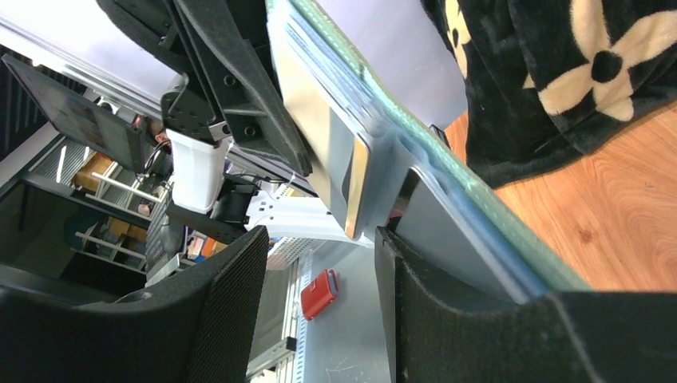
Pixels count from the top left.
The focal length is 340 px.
- Now determine: the surface at <461, 262> or the surface at <501, 155>, which is farther from the camera?
A) the surface at <461, 262>
B) the surface at <501, 155>
- B)
- Depth ordering question: the surface at <216, 306> in front of the surface at <271, 87> relative to the camera?
A) No
B) Yes
- B)
- How far from the camera would you say the surface at <657, 56> is?
A) 7.0 in
B) 12.9 in
- B)
- which one is more distant the surface at <567, 243> or the surface at <575, 21>
A) the surface at <567, 243>
B) the surface at <575, 21>
- A)
